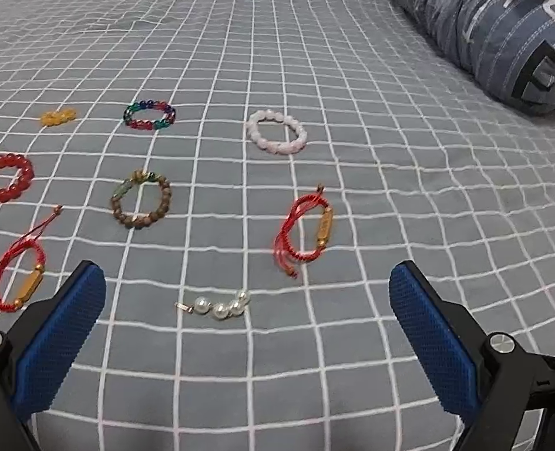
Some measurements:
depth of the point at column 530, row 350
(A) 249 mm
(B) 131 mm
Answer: A
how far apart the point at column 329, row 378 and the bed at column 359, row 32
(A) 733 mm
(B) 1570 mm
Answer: A
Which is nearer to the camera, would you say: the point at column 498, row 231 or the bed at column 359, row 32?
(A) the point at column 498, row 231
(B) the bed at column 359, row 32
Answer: A
